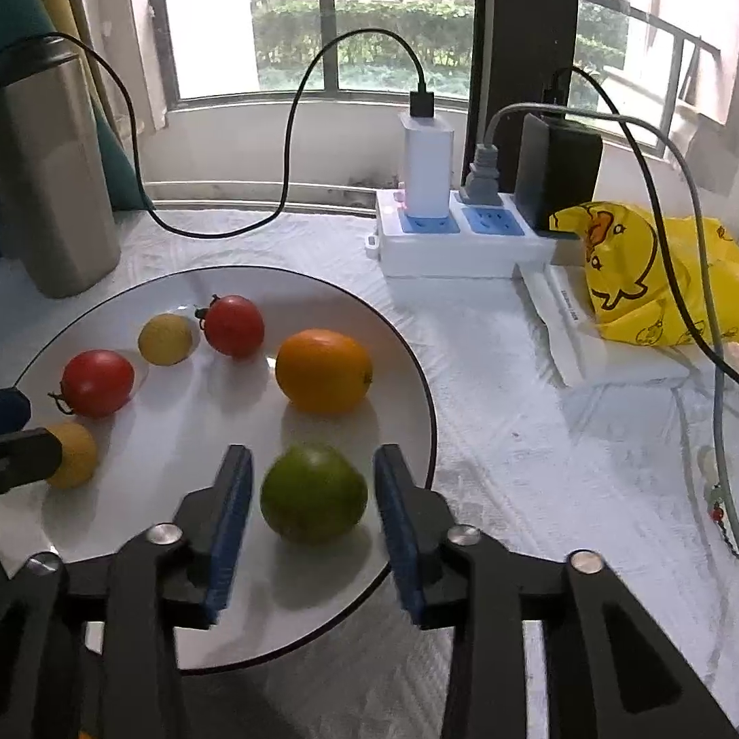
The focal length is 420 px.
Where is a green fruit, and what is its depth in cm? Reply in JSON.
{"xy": [312, 493], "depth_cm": 10.9}
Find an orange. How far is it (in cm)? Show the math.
Position in the image: (322, 370)
Edge pixels: (275, 367), (372, 376)
Span in pixels = √((372 − 275)² + (376 − 367)²) = 97 px
True span ≈ 3.7 cm
Depth = focal length × true span ÷ span in pixels = 420 × 3.7 ÷ 97 = 16.0 cm
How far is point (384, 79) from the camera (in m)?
1.453
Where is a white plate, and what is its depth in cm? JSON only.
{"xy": [386, 337], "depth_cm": 16.1}
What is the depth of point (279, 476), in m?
0.112
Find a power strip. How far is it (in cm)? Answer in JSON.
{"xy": [462, 236], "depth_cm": 21.9}
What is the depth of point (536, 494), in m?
0.136
